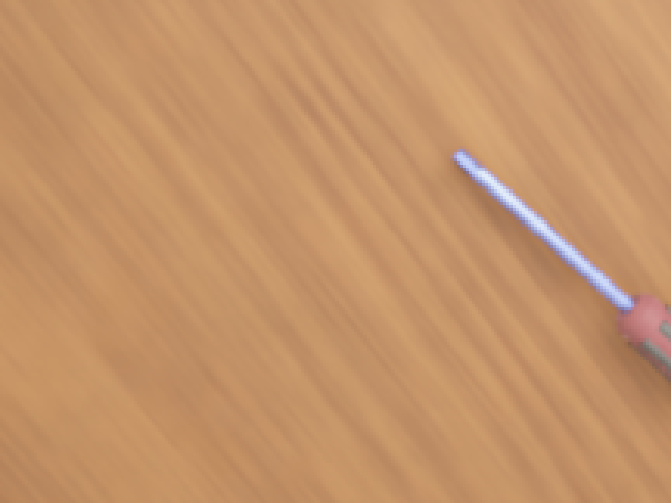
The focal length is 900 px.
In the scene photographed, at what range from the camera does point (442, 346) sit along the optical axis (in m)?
0.329

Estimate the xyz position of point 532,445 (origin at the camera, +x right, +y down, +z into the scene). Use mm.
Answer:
(75, 73, 333)

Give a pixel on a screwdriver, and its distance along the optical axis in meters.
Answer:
(635, 312), 0.304 meters

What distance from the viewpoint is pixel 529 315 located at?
32.4cm

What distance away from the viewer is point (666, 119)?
1.005 feet

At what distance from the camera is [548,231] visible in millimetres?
306

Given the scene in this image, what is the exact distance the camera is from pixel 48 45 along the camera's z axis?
321mm

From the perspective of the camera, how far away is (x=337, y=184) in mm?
321

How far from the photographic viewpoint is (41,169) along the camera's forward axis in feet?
1.082

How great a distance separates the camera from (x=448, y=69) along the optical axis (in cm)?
31.0

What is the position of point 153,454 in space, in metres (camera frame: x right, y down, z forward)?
(-0.066, 0.075, 0.346)
